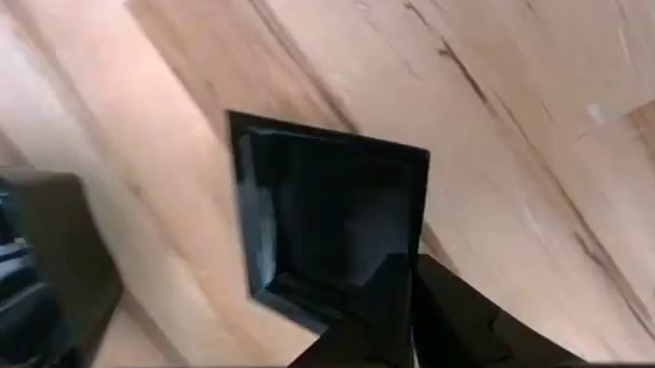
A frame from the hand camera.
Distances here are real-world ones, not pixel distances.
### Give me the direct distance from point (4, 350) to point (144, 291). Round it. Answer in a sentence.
The vector from point (4, 350) to point (144, 291) has a length of 0.05 meters.

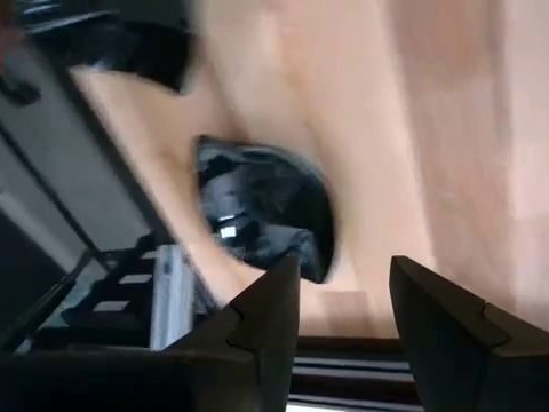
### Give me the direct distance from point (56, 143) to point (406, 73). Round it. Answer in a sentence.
The vector from point (56, 143) to point (406, 73) has a length of 1.65 meters.

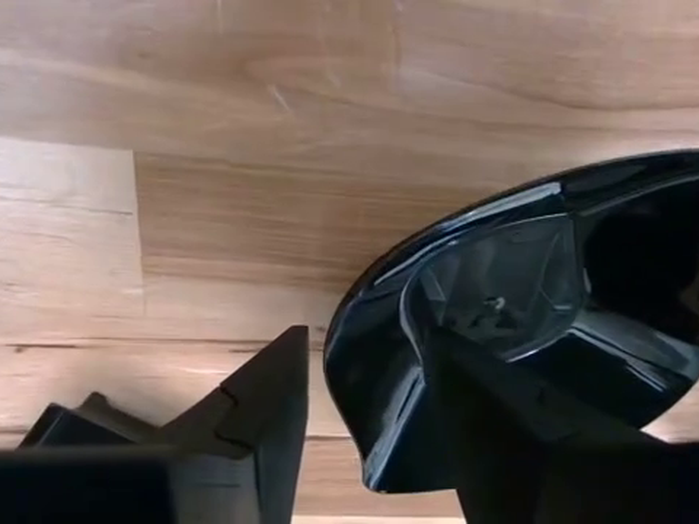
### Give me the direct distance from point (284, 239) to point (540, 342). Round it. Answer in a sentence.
The vector from point (284, 239) to point (540, 342) has a length of 0.07 meters.

